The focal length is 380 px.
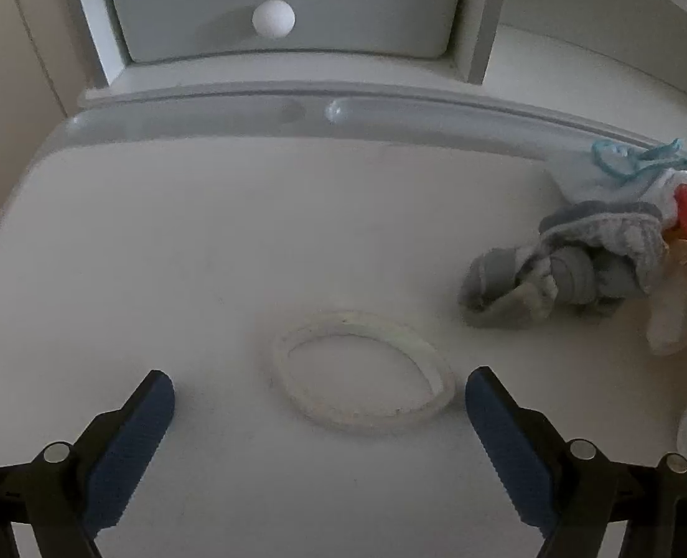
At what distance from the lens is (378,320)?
128mm

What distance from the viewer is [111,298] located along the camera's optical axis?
0.410 ft

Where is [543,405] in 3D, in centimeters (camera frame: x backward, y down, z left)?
(-11.6, 4.4, -7.1)

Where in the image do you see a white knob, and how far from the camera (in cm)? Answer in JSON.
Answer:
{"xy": [273, 18], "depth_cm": 17.7}

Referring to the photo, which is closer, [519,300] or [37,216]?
[519,300]

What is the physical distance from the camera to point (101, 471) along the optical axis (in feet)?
0.204

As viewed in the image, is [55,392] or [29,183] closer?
[55,392]

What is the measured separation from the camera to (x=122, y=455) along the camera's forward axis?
72 mm

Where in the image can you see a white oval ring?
(361, 374)

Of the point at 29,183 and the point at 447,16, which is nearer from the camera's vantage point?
the point at 29,183

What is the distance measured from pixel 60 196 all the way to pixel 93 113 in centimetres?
7.1

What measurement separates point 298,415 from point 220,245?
7.0cm

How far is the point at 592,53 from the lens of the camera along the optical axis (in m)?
0.286

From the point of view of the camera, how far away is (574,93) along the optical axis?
0.226 meters

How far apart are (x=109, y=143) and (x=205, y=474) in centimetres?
17.2

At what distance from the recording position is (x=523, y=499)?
0.071 m

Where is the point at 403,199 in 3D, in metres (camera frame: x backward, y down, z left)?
(-0.156, -0.033, -0.025)

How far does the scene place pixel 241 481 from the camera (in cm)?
9.9

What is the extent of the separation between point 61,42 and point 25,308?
0.388 meters
